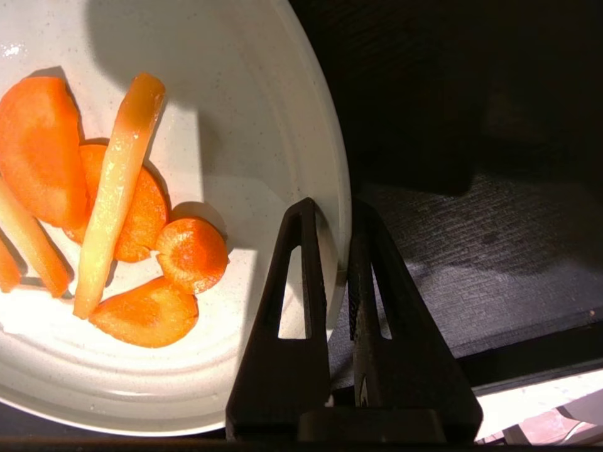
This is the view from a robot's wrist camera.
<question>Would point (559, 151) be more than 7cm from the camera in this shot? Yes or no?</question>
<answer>yes</answer>
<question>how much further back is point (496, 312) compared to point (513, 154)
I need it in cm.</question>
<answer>2.5cm</answer>
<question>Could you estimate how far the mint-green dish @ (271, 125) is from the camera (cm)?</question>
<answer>12.6cm</answer>
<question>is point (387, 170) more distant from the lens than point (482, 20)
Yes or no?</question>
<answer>yes</answer>
